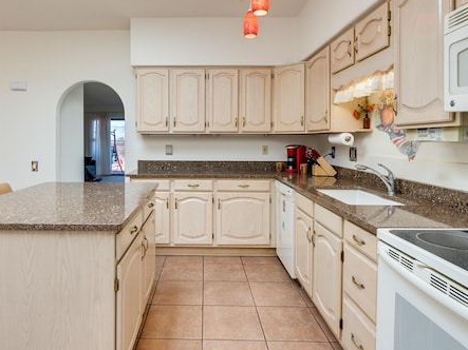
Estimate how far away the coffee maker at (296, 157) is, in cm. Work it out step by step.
Edge pixels: (295, 144), (295, 173)
Actual size ≈ 33.2 cm
Size in pixels = 173 - 144 = 29 px
Focal length ≈ 280 px
Depth = focal length * actual size / size in pixels = 280 * 33.2 / 29 = 320.6 cm
